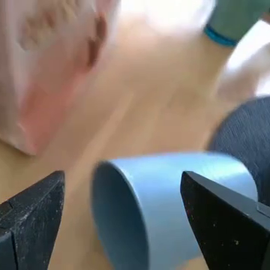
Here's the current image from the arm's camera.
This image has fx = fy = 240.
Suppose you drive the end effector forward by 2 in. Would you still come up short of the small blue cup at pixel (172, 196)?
no

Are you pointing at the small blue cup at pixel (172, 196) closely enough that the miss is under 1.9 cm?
no

